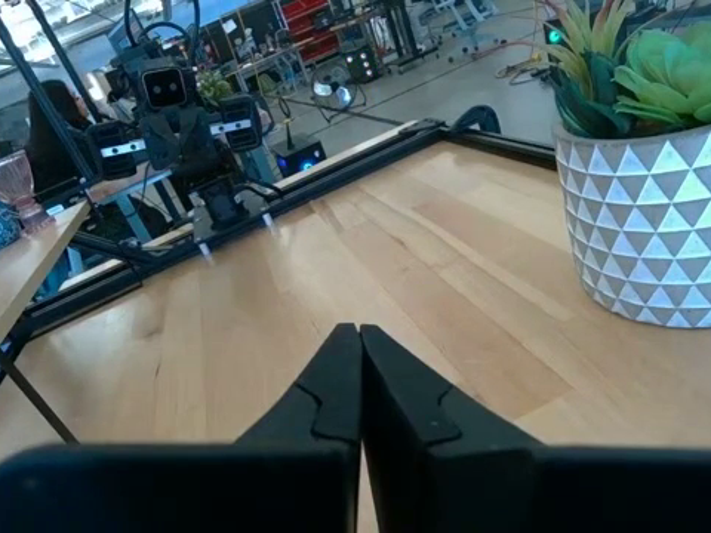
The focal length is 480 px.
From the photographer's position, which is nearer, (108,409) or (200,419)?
(200,419)

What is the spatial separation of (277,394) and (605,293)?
248mm

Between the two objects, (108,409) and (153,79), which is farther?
(153,79)

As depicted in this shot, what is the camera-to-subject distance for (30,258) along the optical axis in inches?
17.41

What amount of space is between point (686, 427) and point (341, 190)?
572mm

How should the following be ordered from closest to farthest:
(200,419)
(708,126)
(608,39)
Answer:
1. (708,126)
2. (608,39)
3. (200,419)

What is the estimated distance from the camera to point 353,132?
342.2cm

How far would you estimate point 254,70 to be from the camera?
3.763 metres

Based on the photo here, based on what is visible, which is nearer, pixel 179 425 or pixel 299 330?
pixel 179 425

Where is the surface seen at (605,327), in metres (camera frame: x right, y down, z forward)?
(0.164, 0.041, 0.331)

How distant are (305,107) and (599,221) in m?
3.798

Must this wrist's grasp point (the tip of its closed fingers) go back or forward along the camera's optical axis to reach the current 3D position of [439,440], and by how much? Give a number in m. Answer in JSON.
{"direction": "back", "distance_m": 0.050}

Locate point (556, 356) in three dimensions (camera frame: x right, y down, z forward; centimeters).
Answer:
(13.0, 5.9, 32.4)

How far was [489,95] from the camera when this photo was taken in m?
3.236

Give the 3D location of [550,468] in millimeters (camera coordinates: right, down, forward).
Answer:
(14, 15, 36)

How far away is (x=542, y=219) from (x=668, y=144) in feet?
0.735

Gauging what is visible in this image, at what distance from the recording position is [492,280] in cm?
41.8

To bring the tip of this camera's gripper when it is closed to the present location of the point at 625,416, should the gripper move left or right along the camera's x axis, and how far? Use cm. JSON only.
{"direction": "right", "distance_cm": 14.4}

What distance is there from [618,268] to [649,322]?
1.60 inches

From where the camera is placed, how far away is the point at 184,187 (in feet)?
2.360

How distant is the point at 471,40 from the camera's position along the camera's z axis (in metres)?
4.528

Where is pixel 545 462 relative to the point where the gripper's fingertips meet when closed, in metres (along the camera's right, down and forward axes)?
(0.013, -0.004, -0.073)

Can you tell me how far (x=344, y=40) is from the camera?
409.9cm

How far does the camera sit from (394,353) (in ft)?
0.294

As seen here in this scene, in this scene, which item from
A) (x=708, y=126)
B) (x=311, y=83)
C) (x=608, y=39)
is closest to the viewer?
(x=708, y=126)

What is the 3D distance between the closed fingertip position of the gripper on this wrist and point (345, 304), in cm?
35.4

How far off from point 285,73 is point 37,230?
12.037 ft
